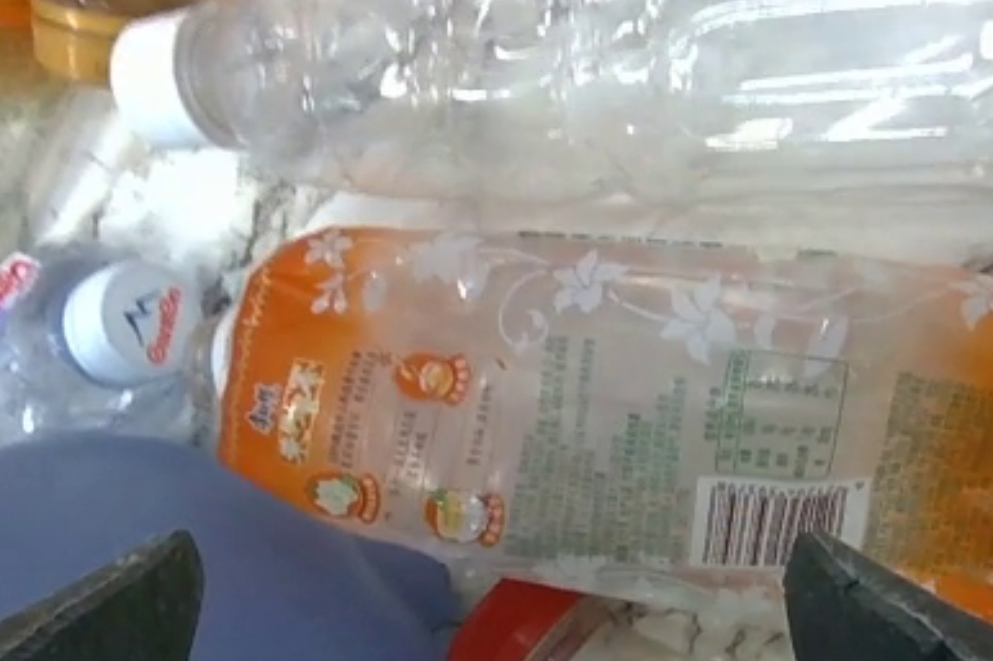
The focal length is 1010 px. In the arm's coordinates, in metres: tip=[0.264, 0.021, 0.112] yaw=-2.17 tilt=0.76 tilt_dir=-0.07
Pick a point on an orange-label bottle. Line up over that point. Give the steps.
Orange-label bottle: pixel (726, 433)
Spot straight below the gripper: (612, 472)
Offset right in the picture ≈ 0.020 m
Offset up in the picture ≈ 0.009 m
Picture right, in the arm's axes = (cos(yaw), sin(yaw)) = (cos(-2.17), sin(-2.17)) = (-0.564, -0.826)
Picture up, in the arm's axes = (-sin(yaw), cos(yaw)) = (0.826, -0.564)
Move = offset right × picture right + offset up × picture up = 0.020 × (-0.564, -0.826) + 0.009 × (0.826, -0.564) = (-0.004, -0.022) m
New position = tip + move = (0.264, 0.021) + (-0.004, -0.022) = (0.260, -0.001) m
Distance to move = √((-0.004)² + (-0.022)²) = 0.022 m
Lined up to begin with (within 0.02 m)? 0.022 ≥ 0.02, so no
